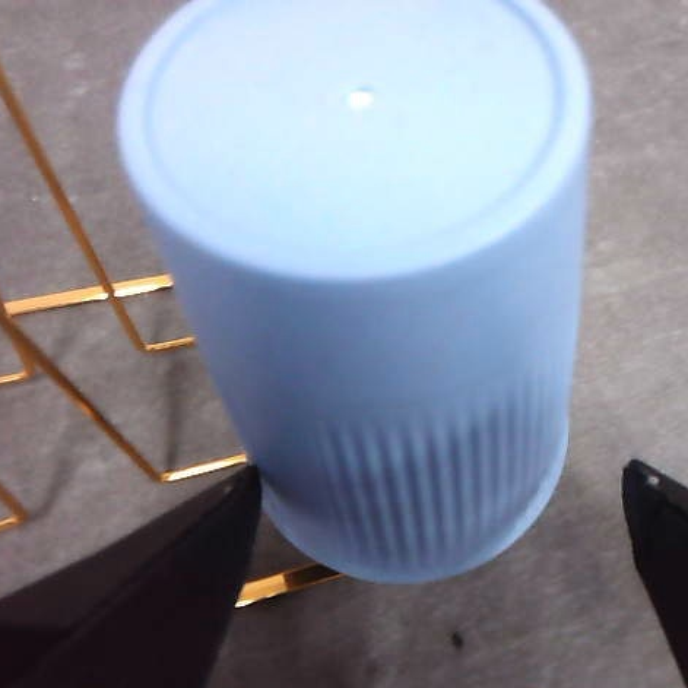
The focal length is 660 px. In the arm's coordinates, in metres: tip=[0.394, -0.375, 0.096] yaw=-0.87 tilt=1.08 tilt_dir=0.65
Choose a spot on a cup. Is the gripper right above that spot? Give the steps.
Cup: at (358, 250)
Spot straight below the gripper: (442, 485)
Gap right in the image ≈ -0.015 m
Gap up in the image ≈ -0.011 m, ignoring height (the point only appears above the landing spot because of the viewpoint)
Image right, in the arm's axes = (cos(yaw), sin(yaw)) = (cos(-0.87), sin(-0.87)) = (0.645, -0.764)
Image up, in the arm's axes = (-sin(yaw), cos(yaw)) = (0.764, 0.645)
Move = gap right × image right + gap up × image up = -0.015 × (0.645, -0.764) + (-0.011) × (0.764, 0.645) = (-0.018, 0.004) m
Target = tip + move = (0.394, -0.375) + (-0.018, 0.004) = (0.376, -0.371) m
Distance to move = √((-0.018)² + 0.004²) = 0.018 m
Lined up (within 0.02 m)? 0.018 < 0.02, so yes
